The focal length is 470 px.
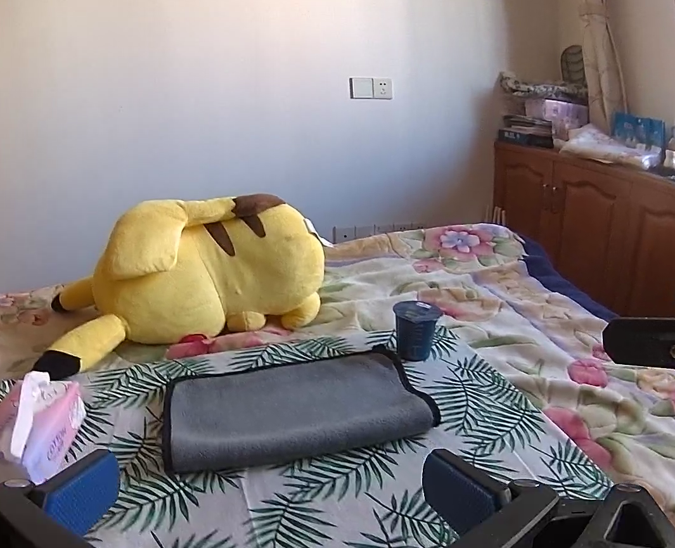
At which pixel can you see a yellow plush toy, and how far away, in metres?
(207, 280), 0.716 metres

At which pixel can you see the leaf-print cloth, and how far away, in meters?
[270, 514], 0.369 meters

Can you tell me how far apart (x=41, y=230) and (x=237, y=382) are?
138.3 cm

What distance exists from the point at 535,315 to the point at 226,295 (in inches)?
21.86

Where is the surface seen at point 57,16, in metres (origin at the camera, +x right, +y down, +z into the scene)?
(-0.926, -0.963, 1.274)

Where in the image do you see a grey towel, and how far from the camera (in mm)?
(296, 413), 496 mm

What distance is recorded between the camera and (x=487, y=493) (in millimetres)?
97

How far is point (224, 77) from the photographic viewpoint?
1.556 metres

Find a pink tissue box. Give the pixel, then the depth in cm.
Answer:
[42, 426], 38.7 cm

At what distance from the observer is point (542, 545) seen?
0.083 m

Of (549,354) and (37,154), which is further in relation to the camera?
(37,154)

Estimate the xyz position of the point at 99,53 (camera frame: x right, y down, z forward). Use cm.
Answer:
(-79.1, -81.2, 137.9)

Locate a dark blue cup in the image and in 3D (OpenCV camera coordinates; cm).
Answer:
(414, 331), at (10.3, 7.3, 61.8)

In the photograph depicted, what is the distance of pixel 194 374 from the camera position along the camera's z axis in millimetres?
592

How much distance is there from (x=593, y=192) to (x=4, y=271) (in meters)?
2.168

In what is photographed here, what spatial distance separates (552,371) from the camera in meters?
0.648

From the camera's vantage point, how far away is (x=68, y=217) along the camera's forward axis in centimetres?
152.9

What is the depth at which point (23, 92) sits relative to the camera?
1.322m

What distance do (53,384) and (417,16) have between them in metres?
1.812

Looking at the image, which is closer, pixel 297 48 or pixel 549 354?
pixel 549 354

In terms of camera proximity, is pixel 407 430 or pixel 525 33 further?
pixel 525 33

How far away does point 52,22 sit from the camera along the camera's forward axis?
1275mm
